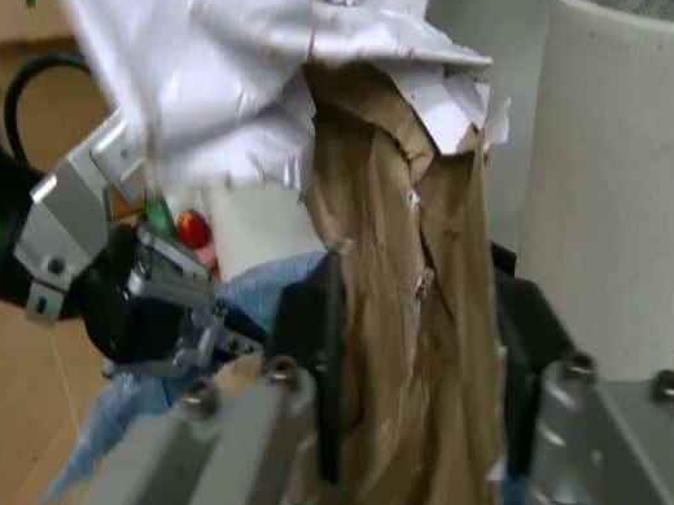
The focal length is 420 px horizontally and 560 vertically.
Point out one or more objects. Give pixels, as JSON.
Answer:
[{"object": "wad", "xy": [416, 314]}]

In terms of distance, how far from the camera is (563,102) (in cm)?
30.8

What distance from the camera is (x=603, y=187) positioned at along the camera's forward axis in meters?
0.267

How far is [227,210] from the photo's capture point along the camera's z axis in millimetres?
820

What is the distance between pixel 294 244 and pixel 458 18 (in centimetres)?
52.0

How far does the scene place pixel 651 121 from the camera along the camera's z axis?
23.3 centimetres

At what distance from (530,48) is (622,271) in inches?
25.87

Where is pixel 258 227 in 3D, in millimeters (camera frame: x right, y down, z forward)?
(-146, -35, 802)

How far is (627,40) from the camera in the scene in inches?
9.65

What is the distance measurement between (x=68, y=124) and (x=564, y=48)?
3.985 ft

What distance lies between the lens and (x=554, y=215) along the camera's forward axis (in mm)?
323

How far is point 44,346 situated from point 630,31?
1.074 meters

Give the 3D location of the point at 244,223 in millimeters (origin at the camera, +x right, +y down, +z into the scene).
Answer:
(-176, -41, 815)

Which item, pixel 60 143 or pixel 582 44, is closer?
pixel 582 44

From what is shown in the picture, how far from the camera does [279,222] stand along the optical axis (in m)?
0.787

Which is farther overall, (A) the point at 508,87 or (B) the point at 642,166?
(A) the point at 508,87

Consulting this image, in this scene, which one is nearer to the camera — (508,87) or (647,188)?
(647,188)

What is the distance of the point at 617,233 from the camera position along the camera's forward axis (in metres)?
0.260
